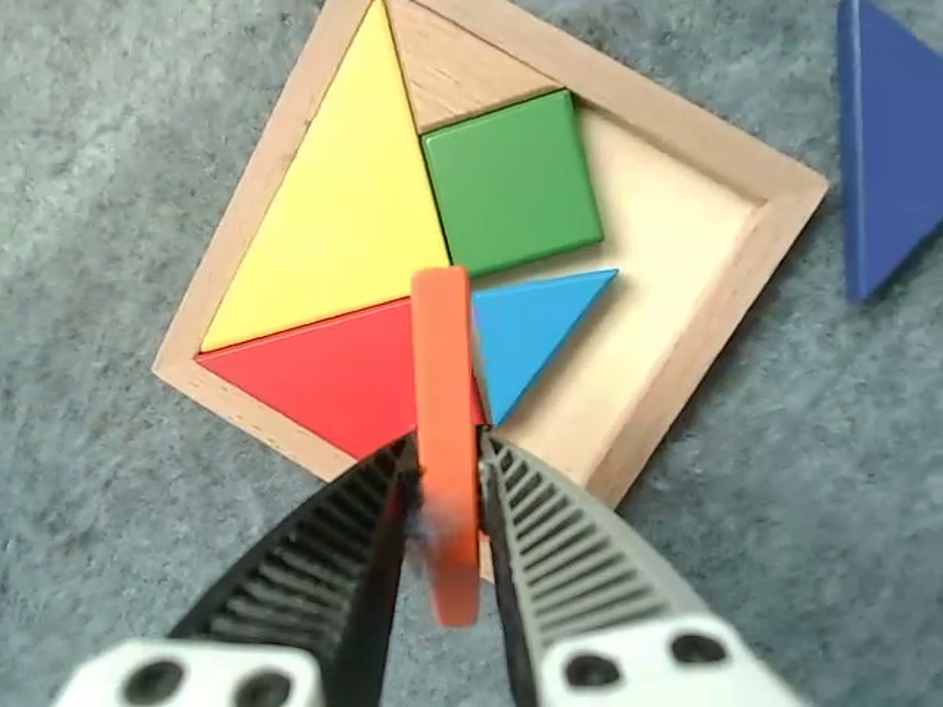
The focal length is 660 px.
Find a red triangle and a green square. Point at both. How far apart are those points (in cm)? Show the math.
Red triangle: at (332, 383), depth: about 16.6 cm
Green square: at (514, 180), depth: about 15.3 cm
Gap in the image plane: about 6.5 cm
Depth gap = 16.6 - 15.3 = 1.3 cm
Straight-line distance = sqrt(gap in the image plane^2 + depth gap^2) = sqrt(6.5^2 + 1.3^2) = 6.6 cm
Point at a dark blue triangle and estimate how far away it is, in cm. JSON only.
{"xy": [884, 140], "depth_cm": 13.9}
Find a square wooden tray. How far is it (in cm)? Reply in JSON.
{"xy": [766, 221], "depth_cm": 14.7}
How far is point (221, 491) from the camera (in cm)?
18.3
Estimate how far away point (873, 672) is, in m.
0.162
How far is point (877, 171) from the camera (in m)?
0.140
